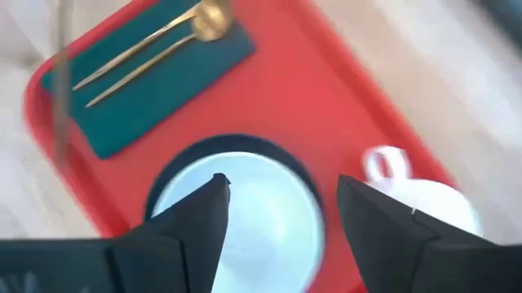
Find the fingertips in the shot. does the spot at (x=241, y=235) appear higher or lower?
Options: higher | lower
lower
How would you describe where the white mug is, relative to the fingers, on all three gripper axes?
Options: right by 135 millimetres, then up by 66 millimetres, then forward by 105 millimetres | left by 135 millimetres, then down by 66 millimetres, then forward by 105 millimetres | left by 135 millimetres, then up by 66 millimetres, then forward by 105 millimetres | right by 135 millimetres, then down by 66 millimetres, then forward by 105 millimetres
right by 135 millimetres, then down by 66 millimetres, then forward by 105 millimetres
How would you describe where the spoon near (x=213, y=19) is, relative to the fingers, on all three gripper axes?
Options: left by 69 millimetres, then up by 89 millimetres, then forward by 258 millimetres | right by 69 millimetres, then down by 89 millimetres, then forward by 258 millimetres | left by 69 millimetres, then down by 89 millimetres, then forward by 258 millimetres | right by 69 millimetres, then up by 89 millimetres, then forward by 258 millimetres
left by 69 millimetres, then up by 89 millimetres, then forward by 258 millimetres
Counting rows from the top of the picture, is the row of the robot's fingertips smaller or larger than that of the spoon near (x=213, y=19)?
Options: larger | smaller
larger
